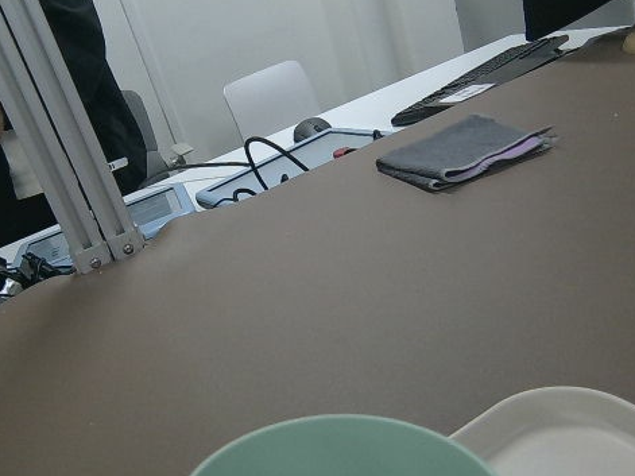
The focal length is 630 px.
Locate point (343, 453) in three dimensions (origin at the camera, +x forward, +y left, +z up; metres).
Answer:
(0.173, -0.007, -0.060)

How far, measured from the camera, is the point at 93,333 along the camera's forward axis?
0.47m

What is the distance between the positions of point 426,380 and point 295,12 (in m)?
2.62

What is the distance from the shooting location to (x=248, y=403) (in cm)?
33.4

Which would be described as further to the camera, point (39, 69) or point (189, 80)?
point (189, 80)

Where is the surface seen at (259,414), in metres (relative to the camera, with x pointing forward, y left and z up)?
(0.323, 0.030, -0.091)

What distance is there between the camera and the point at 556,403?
0.843ft

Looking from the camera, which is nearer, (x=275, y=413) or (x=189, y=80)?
(x=275, y=413)

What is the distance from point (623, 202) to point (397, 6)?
2192mm

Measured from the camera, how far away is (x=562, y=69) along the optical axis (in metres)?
0.77

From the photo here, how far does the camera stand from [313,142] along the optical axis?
110.9 centimetres

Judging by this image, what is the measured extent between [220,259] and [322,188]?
149 mm

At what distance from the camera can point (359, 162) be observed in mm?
667

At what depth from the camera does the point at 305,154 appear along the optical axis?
1.05 m

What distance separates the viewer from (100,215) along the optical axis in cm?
57.8

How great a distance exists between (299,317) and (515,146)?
0.885 ft

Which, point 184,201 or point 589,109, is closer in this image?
point 589,109

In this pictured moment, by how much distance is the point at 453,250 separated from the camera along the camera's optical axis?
1.401 ft

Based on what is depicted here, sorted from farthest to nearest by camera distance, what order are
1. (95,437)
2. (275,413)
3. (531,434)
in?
1. (95,437)
2. (275,413)
3. (531,434)

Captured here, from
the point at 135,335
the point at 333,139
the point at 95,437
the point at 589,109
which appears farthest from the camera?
the point at 333,139

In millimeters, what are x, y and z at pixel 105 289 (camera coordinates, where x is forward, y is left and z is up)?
(541, 185, -45)

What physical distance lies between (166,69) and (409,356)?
7.975 ft

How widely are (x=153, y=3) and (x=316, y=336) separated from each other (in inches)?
94.31
